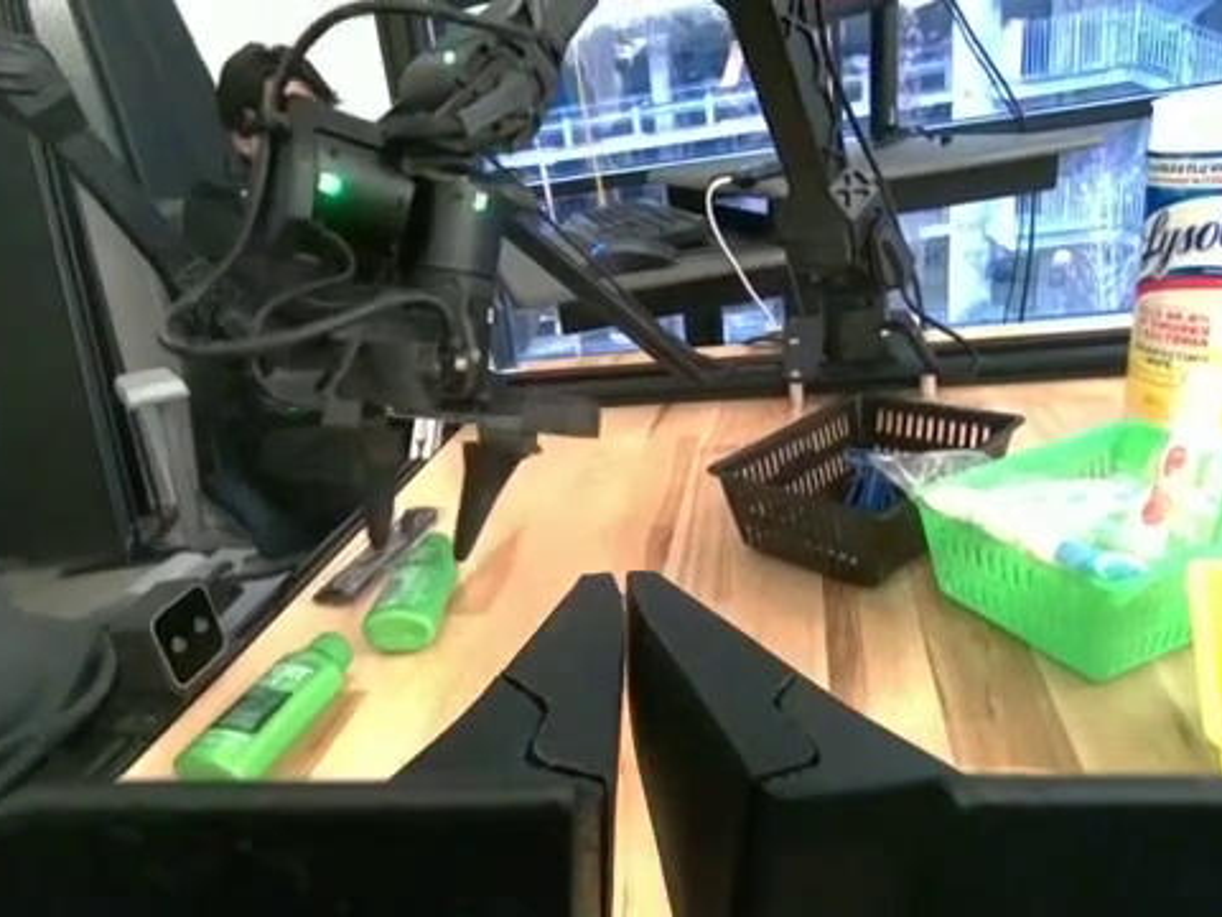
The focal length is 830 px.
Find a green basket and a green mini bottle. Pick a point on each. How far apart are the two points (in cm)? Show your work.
Green basket: pixel (1106, 625), depth ≈ 32.9 cm
Green mini bottle: pixel (263, 724), depth ≈ 36.7 cm
Difference in the image plane ≈ 35.4 cm
Depth difference = 36.7 - 32.9 = 3.8 cm
Straight-line distance = √(difference in the image plane² + depth difference²) = √(35.4² + 3.8²) = 35.6 cm
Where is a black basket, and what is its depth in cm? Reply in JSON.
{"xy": [838, 546], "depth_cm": 43.7}
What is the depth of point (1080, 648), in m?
0.343
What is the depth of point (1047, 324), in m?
0.783
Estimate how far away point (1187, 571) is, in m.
0.312
